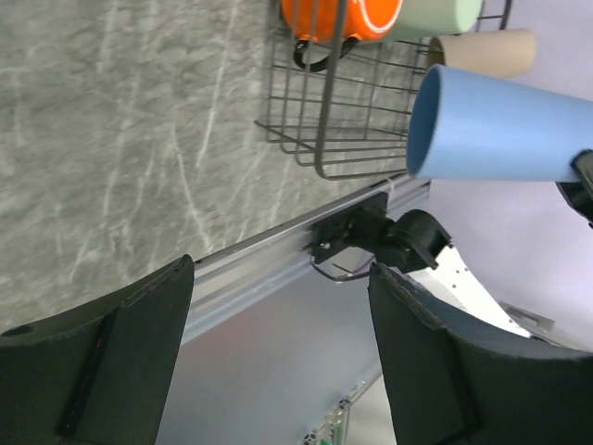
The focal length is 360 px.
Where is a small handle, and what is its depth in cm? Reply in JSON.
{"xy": [301, 46], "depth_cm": 36.7}
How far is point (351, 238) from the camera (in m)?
0.590
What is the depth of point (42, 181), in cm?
27.1
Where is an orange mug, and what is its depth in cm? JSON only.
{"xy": [369, 18], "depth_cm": 31.5}
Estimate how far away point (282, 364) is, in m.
0.593
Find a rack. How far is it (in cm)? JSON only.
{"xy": [340, 118], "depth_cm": 50.7}
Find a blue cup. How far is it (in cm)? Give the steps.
Position in the image: (478, 127)
Edges: (491, 179), (512, 83)
Span in pixels = sqrt((512 - 491)^2 + (179 - 83)^2) = 98 px
True span: about 7.1 cm
Depth = focal length * true span / span in pixels = 360 * 7.1 / 98 = 26.1 cm
